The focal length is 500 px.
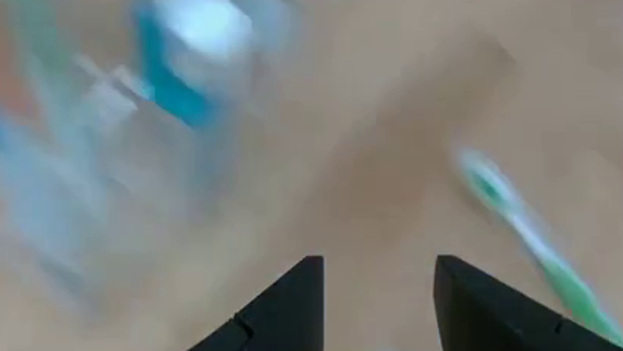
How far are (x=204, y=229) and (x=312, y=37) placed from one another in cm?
12.8

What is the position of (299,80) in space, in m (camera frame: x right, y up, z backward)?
(-0.006, 0.050, -0.266)

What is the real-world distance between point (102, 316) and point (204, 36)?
0.117 meters

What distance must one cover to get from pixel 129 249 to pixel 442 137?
17.0 cm

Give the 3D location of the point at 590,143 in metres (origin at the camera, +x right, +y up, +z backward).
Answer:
(0.174, 0.020, -0.302)

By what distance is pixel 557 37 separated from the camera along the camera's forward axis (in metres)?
0.339

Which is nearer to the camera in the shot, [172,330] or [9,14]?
[172,330]

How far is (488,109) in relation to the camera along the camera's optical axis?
0.292 meters

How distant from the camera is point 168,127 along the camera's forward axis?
9.22 inches

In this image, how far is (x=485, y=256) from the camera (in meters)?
0.247

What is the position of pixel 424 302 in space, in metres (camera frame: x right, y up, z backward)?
(0.053, -0.059, -0.228)

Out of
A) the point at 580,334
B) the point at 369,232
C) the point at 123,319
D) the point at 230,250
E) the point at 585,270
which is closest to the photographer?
the point at 580,334

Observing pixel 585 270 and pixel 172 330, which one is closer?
pixel 172 330

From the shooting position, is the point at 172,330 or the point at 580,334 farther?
the point at 172,330

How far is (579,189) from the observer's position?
11.16 inches

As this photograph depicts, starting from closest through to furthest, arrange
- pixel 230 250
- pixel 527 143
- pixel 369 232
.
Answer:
1. pixel 230 250
2. pixel 369 232
3. pixel 527 143

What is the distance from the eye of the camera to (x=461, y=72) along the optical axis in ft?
0.983

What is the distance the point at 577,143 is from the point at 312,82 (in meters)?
0.169

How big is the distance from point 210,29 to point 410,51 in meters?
0.178

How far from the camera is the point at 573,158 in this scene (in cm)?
29.3

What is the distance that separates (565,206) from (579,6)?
0.176 meters

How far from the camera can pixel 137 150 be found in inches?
8.88

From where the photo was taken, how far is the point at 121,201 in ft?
0.702
